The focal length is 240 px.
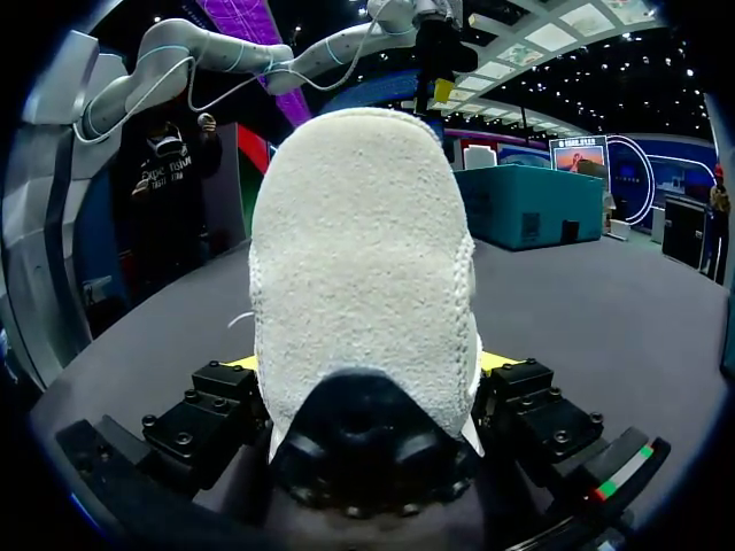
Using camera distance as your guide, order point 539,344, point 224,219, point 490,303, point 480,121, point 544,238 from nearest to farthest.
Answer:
1. point 539,344
2. point 490,303
3. point 544,238
4. point 224,219
5. point 480,121

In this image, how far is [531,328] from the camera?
0.158 m

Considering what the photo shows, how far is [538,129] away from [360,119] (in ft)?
28.448

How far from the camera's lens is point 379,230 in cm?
5.7

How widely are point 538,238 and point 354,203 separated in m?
0.409

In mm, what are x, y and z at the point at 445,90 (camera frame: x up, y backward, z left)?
(257, -281, -107)

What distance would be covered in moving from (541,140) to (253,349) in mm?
8586

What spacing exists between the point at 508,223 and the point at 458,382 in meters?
0.378

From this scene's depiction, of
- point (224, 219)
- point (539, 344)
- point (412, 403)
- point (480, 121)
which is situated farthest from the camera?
point (480, 121)

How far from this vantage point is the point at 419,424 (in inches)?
1.78

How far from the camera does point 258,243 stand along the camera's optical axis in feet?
0.200

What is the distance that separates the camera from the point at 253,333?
19.0 cm

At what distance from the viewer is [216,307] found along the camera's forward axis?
243 mm

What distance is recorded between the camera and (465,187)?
48.7cm

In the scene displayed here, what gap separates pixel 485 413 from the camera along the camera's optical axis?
7.0 cm

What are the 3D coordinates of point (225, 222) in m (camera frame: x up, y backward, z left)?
(0.816, -4.090, 2.854)

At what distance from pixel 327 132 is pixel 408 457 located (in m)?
0.083

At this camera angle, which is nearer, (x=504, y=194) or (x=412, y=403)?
(x=412, y=403)

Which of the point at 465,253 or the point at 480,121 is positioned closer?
the point at 465,253

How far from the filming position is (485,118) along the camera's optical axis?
5914 mm

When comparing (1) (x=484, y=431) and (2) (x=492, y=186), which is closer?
(1) (x=484, y=431)

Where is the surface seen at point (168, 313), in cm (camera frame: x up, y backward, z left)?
(-6.4, -22.5, 26.0)

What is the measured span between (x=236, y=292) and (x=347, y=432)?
0.301 metres
